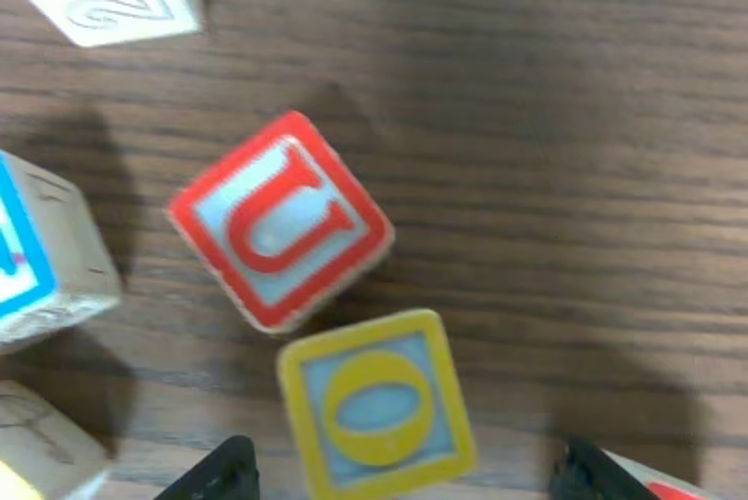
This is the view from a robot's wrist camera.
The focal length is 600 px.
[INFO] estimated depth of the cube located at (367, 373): 10 cm
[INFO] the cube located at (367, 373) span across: 3 cm
